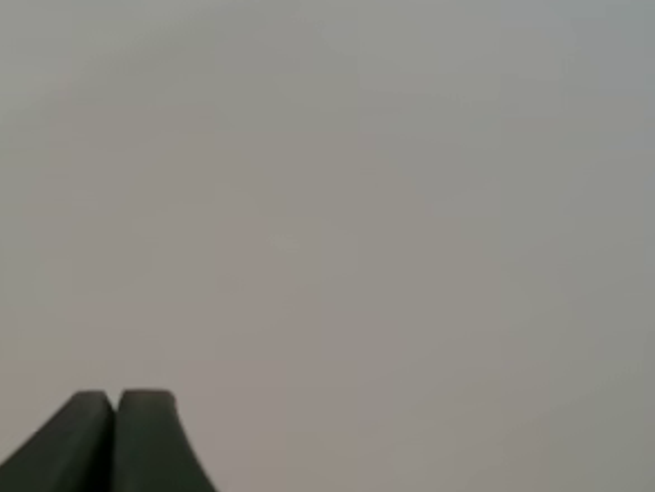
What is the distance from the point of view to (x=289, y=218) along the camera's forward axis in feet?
1.099

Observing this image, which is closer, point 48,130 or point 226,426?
point 48,130

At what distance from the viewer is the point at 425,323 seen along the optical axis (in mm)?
364

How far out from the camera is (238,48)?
29.5 centimetres

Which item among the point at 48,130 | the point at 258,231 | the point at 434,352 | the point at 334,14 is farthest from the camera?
the point at 434,352

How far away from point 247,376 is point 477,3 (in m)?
0.188

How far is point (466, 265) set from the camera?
347 millimetres

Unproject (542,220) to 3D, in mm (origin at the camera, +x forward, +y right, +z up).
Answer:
(335, 79, 10)

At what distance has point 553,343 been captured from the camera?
0.370 meters

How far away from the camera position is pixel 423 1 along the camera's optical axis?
0.938ft

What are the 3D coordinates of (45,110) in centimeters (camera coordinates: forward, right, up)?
(30.8, -10.4, 5.0)

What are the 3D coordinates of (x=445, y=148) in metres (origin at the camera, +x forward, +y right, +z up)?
(0.318, 0.042, 0.035)

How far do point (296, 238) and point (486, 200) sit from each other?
73 mm

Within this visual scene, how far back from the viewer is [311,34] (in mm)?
292

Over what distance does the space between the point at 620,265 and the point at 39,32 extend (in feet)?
0.766

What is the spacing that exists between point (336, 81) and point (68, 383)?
192 millimetres

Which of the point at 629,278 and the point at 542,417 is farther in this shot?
the point at 542,417

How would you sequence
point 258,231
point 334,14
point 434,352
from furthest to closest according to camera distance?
point 434,352
point 258,231
point 334,14

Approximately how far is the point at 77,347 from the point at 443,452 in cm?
17.2

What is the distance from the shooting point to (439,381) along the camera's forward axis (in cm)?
38.2

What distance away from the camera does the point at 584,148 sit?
1.044 ft

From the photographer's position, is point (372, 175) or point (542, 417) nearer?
point (372, 175)

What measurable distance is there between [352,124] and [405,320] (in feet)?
0.306
